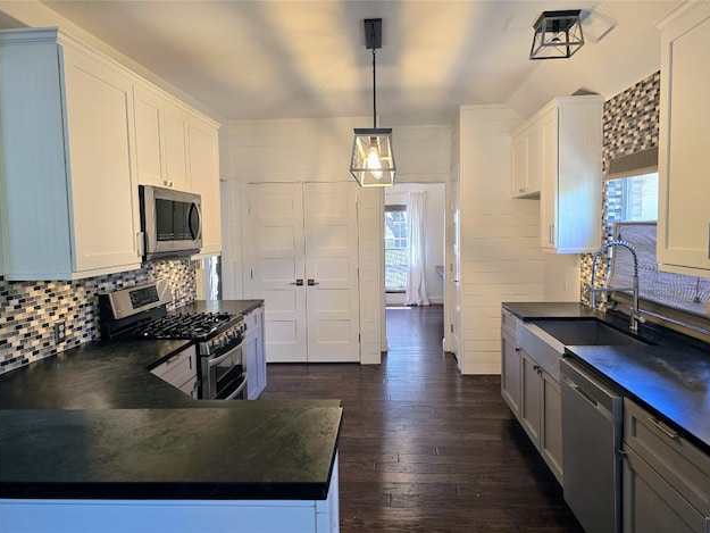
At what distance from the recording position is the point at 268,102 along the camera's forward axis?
4392 mm

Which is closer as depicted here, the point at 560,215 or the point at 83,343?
the point at 83,343

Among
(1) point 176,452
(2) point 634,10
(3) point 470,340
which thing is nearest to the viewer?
(1) point 176,452

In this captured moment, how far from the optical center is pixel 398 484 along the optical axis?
275 centimetres

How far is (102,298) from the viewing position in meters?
2.66

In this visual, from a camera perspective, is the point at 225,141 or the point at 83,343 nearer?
the point at 83,343

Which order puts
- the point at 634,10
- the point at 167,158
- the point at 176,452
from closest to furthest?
the point at 176,452 < the point at 634,10 < the point at 167,158

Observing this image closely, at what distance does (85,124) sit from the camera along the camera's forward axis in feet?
6.90

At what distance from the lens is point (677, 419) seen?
1.47m

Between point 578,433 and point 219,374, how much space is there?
1.98 meters

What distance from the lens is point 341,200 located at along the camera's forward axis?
5.15 m

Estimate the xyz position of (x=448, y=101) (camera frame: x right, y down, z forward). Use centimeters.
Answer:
(86, -152, 435)

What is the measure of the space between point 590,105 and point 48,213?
3327 mm

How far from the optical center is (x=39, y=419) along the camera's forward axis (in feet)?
4.64

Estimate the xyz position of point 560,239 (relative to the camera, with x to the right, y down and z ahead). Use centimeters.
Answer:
(147, -20, 337)

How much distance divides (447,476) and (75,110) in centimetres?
273

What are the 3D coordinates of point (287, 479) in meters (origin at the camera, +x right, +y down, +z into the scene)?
(-0.15, 0.48, 1.06)

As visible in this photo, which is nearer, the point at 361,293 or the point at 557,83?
the point at 557,83

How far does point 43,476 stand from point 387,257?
901 cm

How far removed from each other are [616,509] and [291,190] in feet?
13.7

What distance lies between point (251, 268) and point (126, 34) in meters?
2.86

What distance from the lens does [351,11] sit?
8.19 ft

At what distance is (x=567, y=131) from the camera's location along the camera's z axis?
3.30 m
